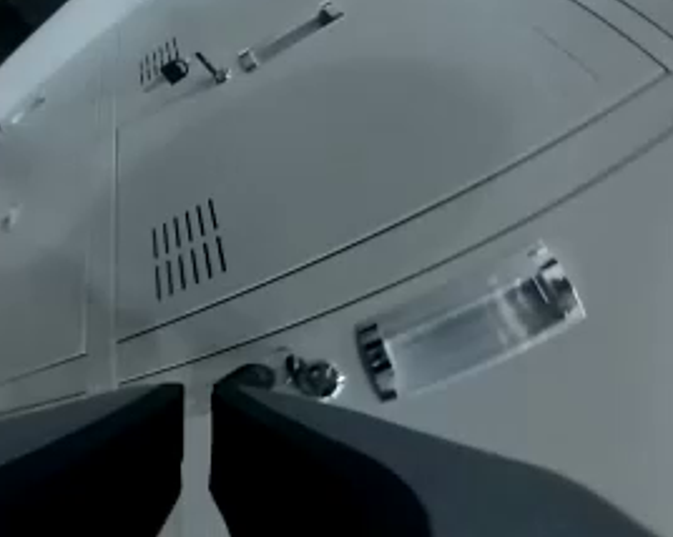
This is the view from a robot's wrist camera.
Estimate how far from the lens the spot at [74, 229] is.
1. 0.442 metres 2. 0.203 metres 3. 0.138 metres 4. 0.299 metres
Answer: 4. 0.299 metres
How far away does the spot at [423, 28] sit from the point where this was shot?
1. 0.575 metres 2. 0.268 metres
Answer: 2. 0.268 metres
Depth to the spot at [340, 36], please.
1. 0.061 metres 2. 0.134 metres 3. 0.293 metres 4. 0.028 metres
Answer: 3. 0.293 metres
